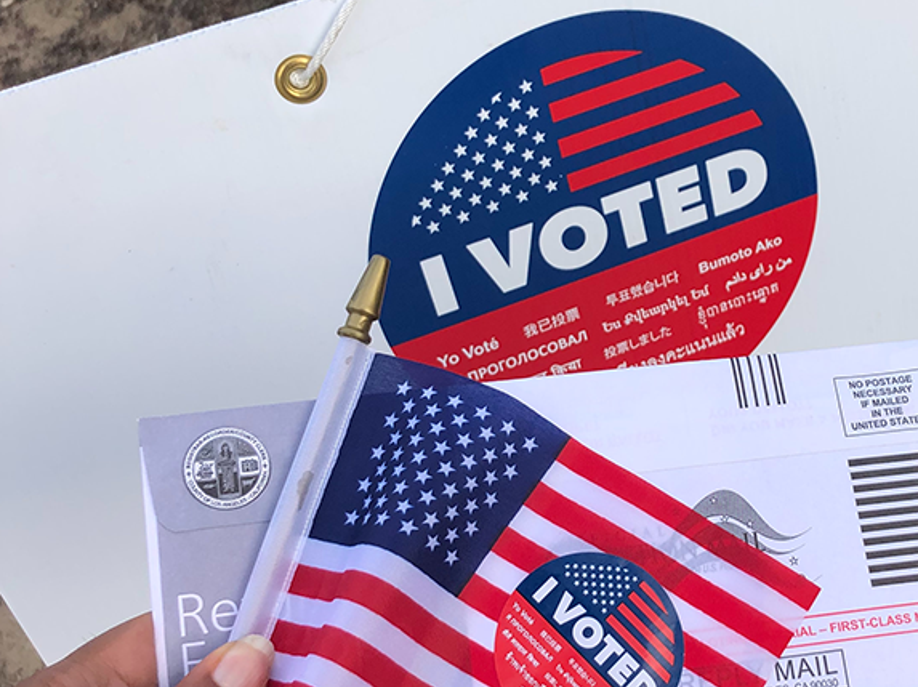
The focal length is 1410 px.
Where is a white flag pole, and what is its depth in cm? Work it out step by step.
Location: (314, 460)
Opposite edges: (250, 633), (385, 258)
Apparent size = √((385 - 250)² + (633 - 258)²) = 399 px
Actual size ≈ 10.7 cm
Distance = focal length · actual size / apparent size = 1410 · 10.7 / 399 = 37.8 cm
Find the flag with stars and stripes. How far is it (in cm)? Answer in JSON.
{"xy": [523, 630], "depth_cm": 38.6}
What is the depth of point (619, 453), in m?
0.393
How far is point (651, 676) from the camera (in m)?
0.386
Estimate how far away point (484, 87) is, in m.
0.481
